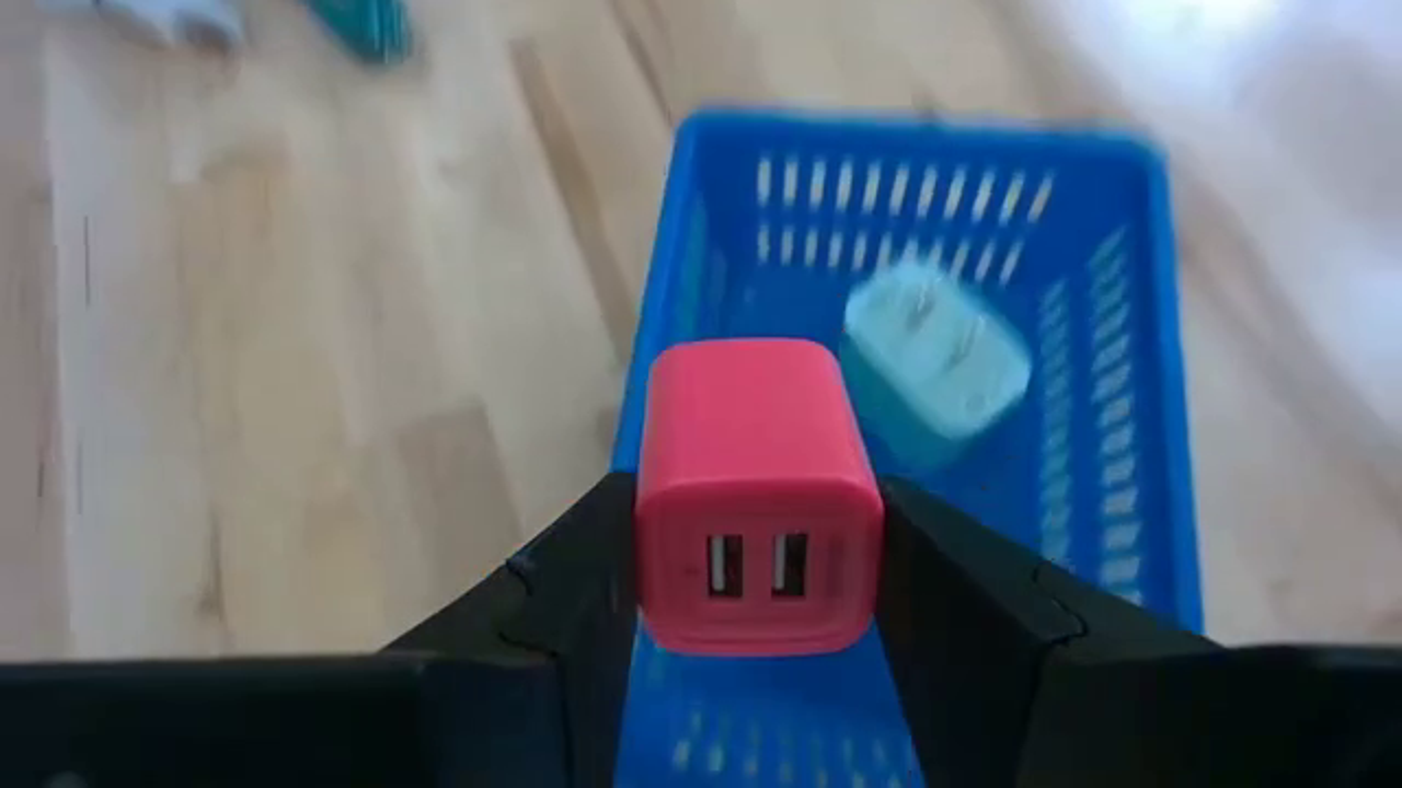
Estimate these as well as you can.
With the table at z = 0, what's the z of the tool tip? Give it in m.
0.095 m.
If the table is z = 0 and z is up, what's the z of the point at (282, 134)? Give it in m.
0.000 m.
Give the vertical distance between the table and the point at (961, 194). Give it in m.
0.042 m.
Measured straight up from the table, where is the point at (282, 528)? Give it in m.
0.000 m.
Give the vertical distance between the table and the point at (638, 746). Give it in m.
0.048 m.
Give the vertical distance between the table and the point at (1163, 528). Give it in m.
0.054 m.
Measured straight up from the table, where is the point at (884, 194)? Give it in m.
0.040 m.
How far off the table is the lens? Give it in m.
0.205 m.
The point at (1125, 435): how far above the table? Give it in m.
0.043 m.
